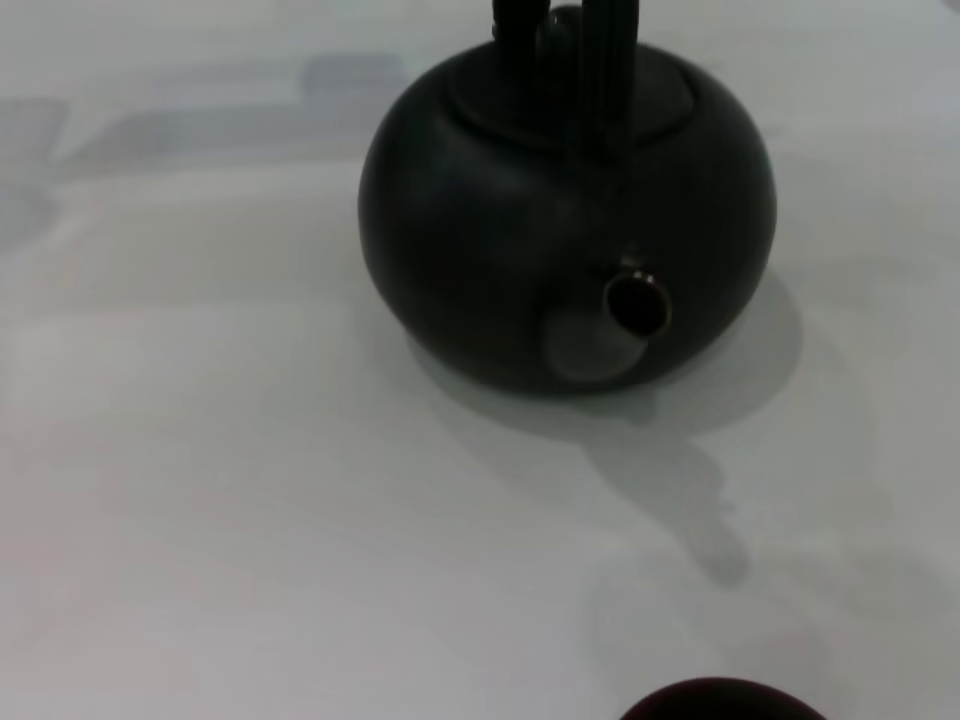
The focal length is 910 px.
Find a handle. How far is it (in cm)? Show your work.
Pixel: (608, 101)
Edges: (581, 79), (633, 81)
Span in the image = √((633 − 581)² + (81 − 79)²) = 52 px
Physical span ≈ 1.3 cm
Distance = focal length × physical span / span in the image = 910 × 1.3 / 52 = 22.8 cm
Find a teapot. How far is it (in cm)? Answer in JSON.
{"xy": [567, 203], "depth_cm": 24.3}
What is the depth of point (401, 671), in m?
0.227
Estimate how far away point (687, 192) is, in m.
0.251
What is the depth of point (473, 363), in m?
0.274
